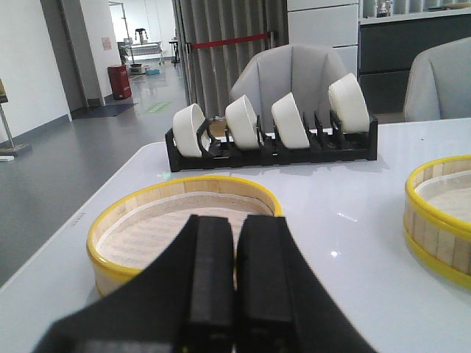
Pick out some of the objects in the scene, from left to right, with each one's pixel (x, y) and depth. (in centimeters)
- round beige tray: [136, 229], 47.7 cm
- white cup: [186, 122], 70.8 cm
- white cup: [241, 117], 70.0 cm
- white cup: [287, 118], 67.7 cm
- gray chair: [306, 71], 152.1 cm
- black cup rack: [335, 145], 72.5 cm
- white cup: [346, 97], 66.6 cm
- gray chair: [438, 87], 100.4 cm
- round beige tray: [441, 240], 36.3 cm

